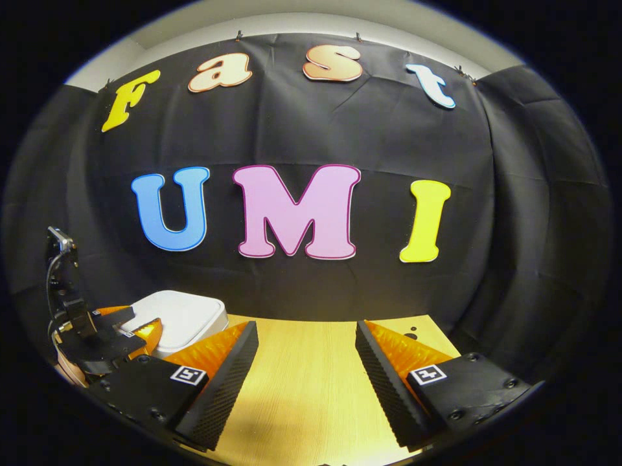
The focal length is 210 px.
[request] What's the z-distance of the spot at (276, 388) from the camera? Answer in a sentence.
[reply] The camera is 39.3 centimeters from the spot at (276, 388).
[request] Can you tell how far the white bin near (187, 316) is from the camera? Tell me briefly.
[reply] Maybe 30.2 centimeters.
[request] Compute the depth of the wooden tabletop near (302, 388) in camera coordinates. Tell me briefly.
[reply] 40.0 centimeters from the camera.
[request] Camera-to-spot at (284, 143) range? Tell me briefly.
[reply] Maybe 53.3 centimeters.
[request] At what distance from the camera does the spot at (236, 312) appear? Tell me briefly.
[reply] Maybe 71.8 centimeters.
